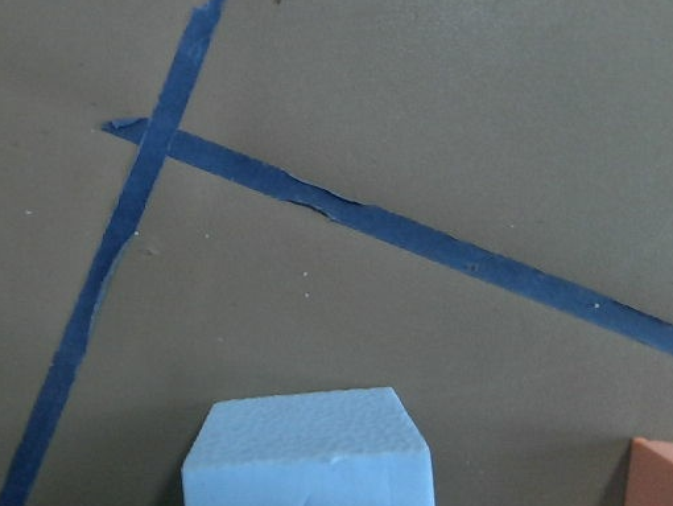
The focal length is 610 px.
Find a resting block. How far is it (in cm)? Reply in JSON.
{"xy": [327, 467], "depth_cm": 14.0}
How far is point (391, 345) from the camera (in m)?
0.20
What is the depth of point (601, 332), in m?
0.20
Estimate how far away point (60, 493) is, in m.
0.21
